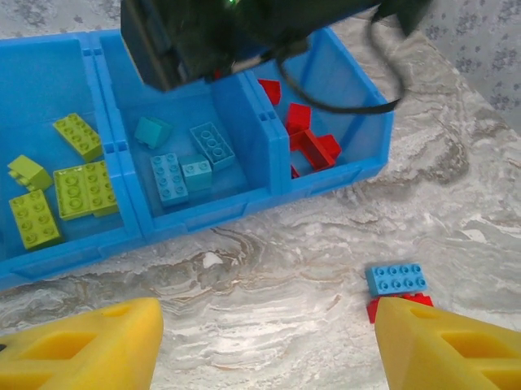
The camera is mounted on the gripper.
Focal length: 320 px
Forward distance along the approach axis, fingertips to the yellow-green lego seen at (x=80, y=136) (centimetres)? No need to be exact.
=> Approximately 31 cm
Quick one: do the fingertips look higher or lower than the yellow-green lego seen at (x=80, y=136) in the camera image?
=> Lower
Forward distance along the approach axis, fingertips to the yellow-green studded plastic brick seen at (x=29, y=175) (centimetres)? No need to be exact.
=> Approximately 25 cm
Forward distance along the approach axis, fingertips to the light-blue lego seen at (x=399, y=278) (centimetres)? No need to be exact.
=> Approximately 23 cm
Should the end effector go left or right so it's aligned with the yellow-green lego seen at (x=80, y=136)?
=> Left
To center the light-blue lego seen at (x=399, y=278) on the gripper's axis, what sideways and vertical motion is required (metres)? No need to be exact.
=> Right by 0.15 m / down by 0.17 m
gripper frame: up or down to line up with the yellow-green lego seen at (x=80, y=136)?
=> Down
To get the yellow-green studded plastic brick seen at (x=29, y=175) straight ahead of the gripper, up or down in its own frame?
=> Down
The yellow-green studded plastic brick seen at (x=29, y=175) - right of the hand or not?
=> No
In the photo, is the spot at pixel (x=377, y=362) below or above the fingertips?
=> Below
